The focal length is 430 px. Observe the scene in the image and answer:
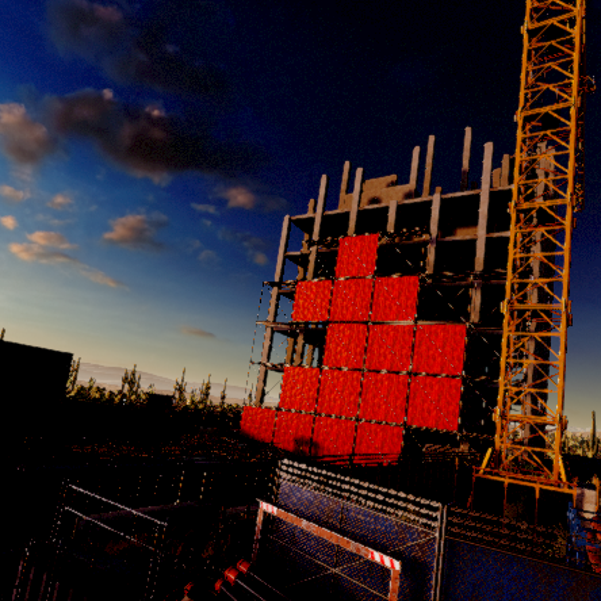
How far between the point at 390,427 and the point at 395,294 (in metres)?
10.6

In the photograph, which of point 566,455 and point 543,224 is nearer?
point 543,224

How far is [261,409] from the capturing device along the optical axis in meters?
39.1

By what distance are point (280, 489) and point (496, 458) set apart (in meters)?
13.2

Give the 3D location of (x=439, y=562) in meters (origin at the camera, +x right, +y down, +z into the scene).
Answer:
(1.91, 3.59, 5.45)

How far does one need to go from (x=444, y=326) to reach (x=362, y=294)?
7.80 meters

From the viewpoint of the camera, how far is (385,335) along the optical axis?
113ft

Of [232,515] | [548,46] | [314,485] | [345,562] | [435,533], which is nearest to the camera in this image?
[435,533]

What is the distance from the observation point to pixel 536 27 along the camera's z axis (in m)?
23.2

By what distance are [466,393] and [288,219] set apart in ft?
84.0

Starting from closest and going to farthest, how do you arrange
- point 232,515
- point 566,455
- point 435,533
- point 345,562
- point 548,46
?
point 435,533, point 345,562, point 232,515, point 548,46, point 566,455

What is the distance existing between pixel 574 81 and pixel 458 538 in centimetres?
2348

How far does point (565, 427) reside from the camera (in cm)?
1683

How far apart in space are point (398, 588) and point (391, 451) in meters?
27.5

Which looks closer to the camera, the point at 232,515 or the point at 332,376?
the point at 232,515

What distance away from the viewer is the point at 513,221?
20.6 metres

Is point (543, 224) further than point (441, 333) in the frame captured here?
No

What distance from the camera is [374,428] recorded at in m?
32.6

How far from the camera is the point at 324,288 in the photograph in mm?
39202

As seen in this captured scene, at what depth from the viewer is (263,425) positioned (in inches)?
1514

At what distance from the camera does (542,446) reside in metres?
40.8

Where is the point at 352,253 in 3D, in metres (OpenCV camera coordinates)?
(4.81, -3.93, 38.62)

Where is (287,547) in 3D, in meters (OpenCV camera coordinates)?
(-0.22, 4.82, 7.97)
